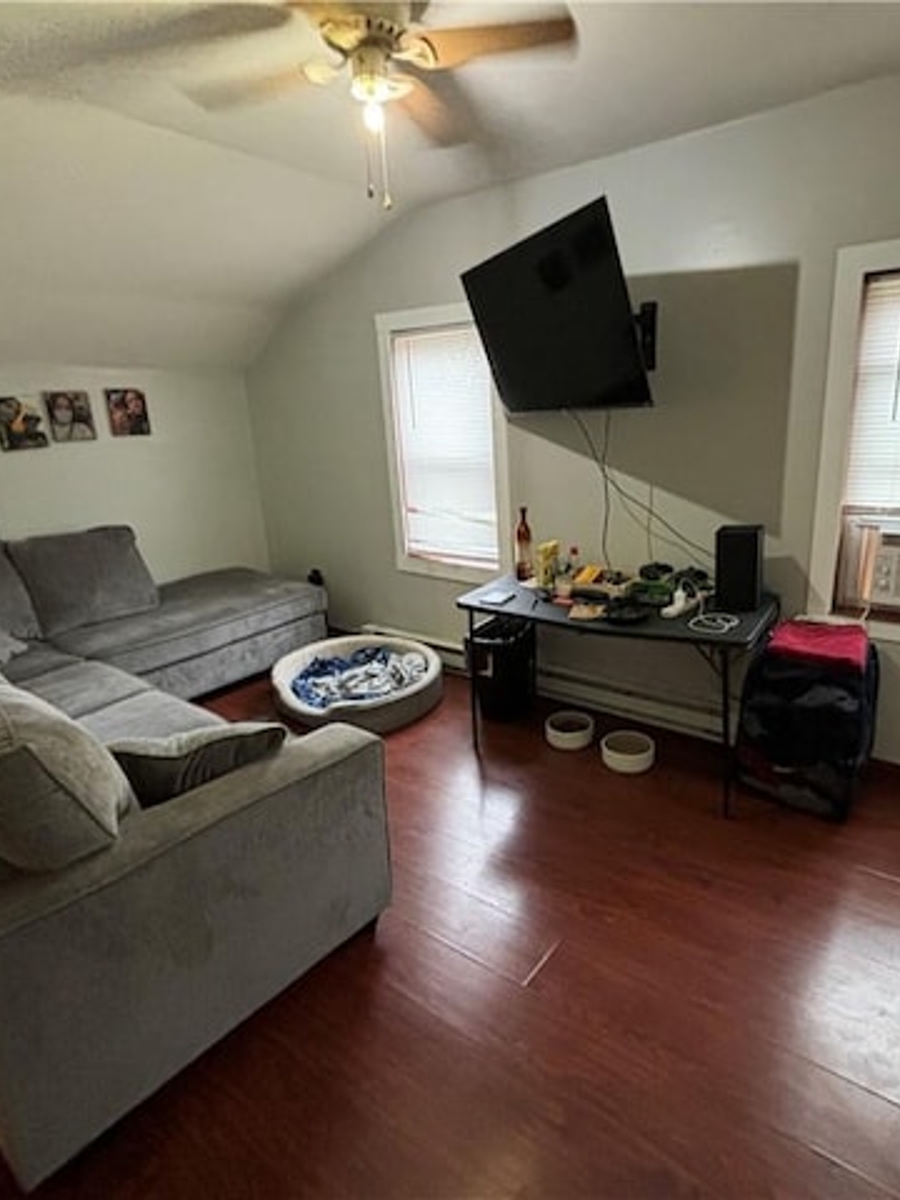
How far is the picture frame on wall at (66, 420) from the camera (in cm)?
362.9
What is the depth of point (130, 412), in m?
3.86
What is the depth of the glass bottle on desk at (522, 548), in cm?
309.8
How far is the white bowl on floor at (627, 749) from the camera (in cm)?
271.8
